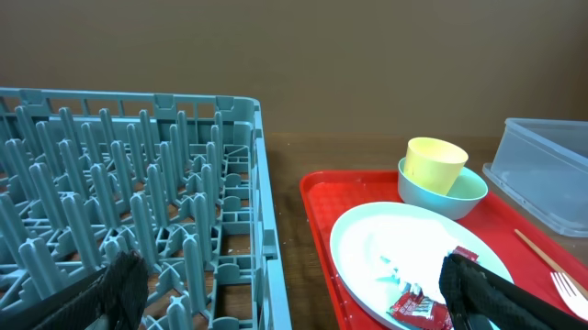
Operator: Point to the rack.
Robot: 138,211
Operator: Any red tray in view? (yes/no)
Robot: Yes.
